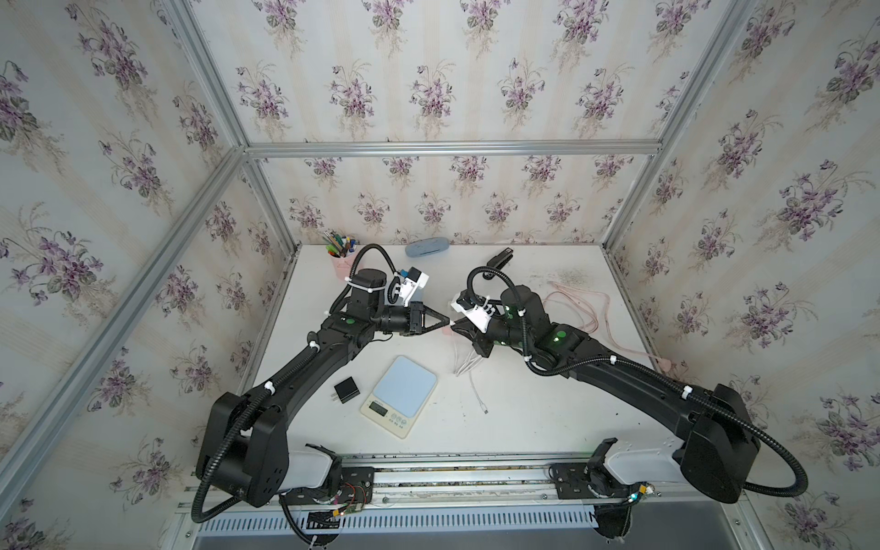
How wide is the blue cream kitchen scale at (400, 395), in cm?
13.6
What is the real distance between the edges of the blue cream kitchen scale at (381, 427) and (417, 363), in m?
0.178
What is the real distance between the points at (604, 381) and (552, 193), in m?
0.751
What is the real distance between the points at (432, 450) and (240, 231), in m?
0.795
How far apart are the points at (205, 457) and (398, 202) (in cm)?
86.9
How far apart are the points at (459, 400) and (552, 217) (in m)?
0.710
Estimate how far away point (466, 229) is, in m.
1.210
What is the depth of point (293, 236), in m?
1.210
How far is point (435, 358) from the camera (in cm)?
93.0
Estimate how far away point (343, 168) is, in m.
1.031
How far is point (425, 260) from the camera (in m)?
1.186
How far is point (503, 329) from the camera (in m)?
0.655
